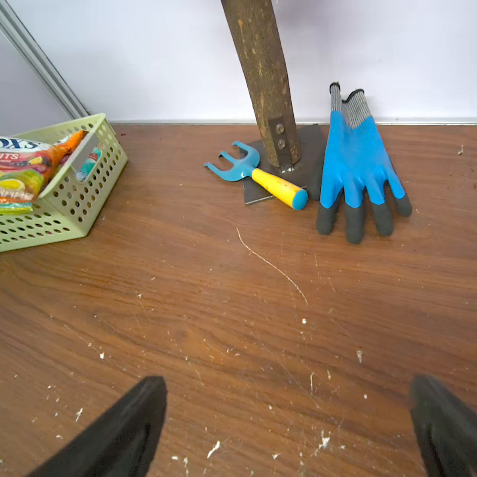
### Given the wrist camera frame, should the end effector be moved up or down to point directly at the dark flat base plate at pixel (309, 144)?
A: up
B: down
A

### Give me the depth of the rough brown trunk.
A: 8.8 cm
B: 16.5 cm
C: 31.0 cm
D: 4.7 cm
C

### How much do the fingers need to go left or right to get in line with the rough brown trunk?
left by 1.3 cm

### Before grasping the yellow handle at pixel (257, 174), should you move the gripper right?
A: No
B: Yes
A

